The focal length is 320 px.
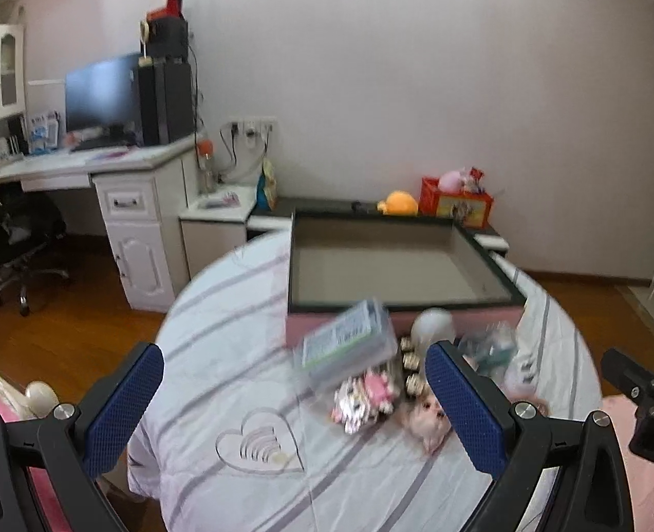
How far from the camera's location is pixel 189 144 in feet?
4.088

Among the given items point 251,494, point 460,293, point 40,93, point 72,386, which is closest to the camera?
point 251,494

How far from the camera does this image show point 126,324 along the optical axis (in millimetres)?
1228

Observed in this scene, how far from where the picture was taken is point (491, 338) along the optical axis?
27.2 cm

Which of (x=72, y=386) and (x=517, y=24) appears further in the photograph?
(x=517, y=24)

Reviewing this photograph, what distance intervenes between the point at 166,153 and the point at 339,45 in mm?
905

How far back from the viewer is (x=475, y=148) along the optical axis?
1.421m

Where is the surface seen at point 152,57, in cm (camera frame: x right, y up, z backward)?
(-69.3, 85.9, -94.5)

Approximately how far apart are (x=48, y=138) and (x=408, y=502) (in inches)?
91.79

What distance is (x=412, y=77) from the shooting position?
1.255 metres

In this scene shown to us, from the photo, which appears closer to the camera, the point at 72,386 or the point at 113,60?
the point at 72,386

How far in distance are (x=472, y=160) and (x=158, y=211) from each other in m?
1.490

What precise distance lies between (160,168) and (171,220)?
0.233 meters

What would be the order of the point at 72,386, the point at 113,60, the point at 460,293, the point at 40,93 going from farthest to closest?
the point at 40,93 → the point at 113,60 → the point at 72,386 → the point at 460,293

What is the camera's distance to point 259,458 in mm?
209

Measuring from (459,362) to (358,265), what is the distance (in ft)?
1.207

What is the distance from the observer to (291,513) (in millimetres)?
173

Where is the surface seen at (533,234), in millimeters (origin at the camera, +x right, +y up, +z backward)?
(1284, 173, -1648)

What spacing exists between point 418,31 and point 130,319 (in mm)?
1914

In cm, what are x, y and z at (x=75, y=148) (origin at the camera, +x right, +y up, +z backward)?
(-133.5, 62.3, -121.2)

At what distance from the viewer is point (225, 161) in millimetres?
1467

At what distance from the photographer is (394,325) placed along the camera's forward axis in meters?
0.314
